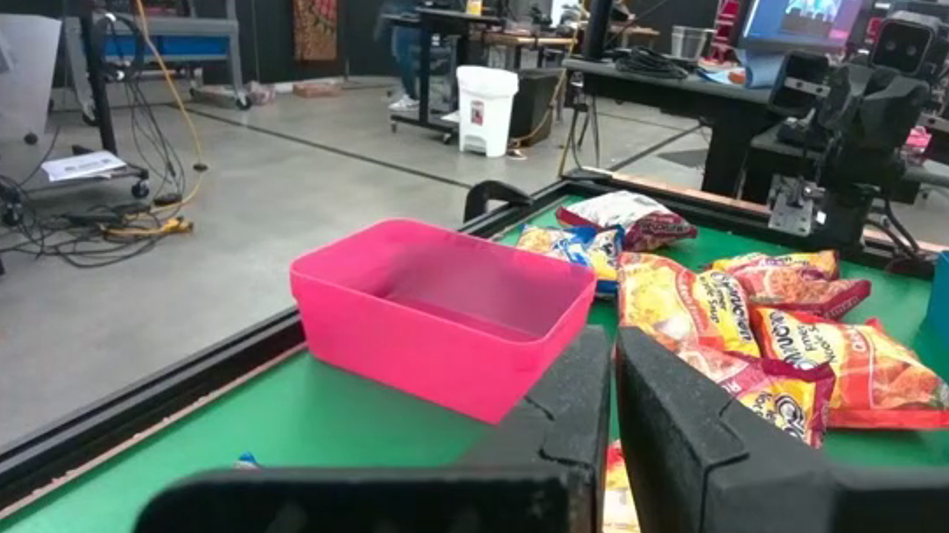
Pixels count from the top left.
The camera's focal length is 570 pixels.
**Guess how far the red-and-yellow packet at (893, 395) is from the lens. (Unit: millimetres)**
381

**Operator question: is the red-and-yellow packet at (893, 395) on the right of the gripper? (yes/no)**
yes

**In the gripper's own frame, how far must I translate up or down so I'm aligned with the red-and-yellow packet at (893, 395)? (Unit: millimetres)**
down 166

